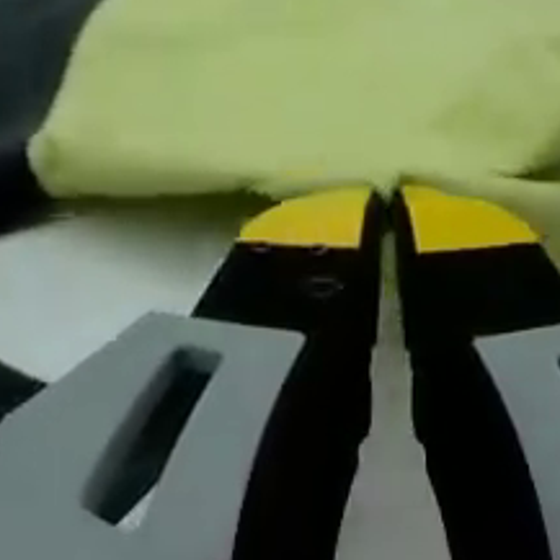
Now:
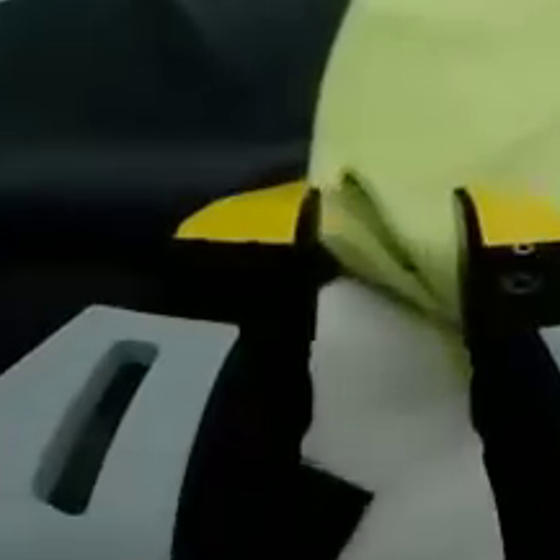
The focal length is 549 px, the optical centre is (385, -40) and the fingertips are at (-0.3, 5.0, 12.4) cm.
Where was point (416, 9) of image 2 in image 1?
[151, 24]
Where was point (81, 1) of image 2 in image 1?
out of view
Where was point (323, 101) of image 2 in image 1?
[57, 113]
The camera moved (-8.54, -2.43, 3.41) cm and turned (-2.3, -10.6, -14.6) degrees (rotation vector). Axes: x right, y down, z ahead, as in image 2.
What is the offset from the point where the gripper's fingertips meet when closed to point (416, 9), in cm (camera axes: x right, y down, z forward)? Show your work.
Match in image 1: (151, 24)
Lens distortion: too large to triangulate
Estimated depth ≈ 23.4 cm
Right of the camera = (x - centre x) × depth / focal length = (416 - 385) × 23.4 / 549 = 1.3 cm
Down from the camera = (y - centre y) × depth / focal length = (9 - (-40)) × 23.4 / 549 = 2.1 cm
Offset = (right, down, depth) - fingertips = (1.3, 2.1, 23.4) - (-0.3, 5.0, 12.4) = (1.6, -2.9, 11.0) cm
Between the fingers? no
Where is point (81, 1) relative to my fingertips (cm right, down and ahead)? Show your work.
Match in image 1: out of view, so can't triangulate
Estimated depth ≈ 16.9 cm
Right of the camera ≈ -10.6 cm
Down from the camera ≈ 1.4 cm
Offset = (right, down, depth) - fingertips = (-10.6, 1.4, 16.9) - (-0.3, 5.0, 12.4) = (-10.3, -3.6, 4.5) cm
Between the fingers? no
